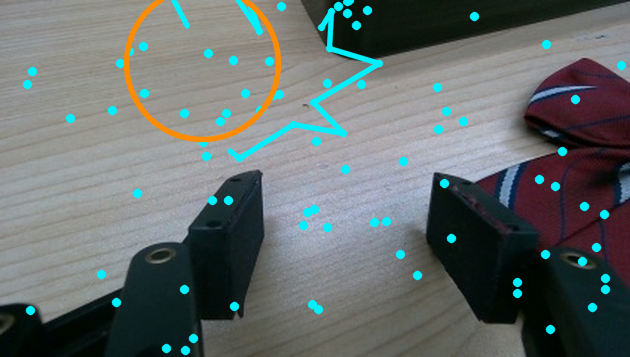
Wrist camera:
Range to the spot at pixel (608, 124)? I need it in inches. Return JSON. {"value_in": 4.7}
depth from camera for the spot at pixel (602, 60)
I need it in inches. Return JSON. {"value_in": 6.0}
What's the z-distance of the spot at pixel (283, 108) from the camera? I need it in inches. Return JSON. {"value_in": 5.3}
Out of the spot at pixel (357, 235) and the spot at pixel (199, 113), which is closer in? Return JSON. {"value": "spot at pixel (357, 235)"}
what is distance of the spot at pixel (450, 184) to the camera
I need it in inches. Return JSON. {"value_in": 3.3}
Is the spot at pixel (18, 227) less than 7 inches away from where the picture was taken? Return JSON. {"value": true}
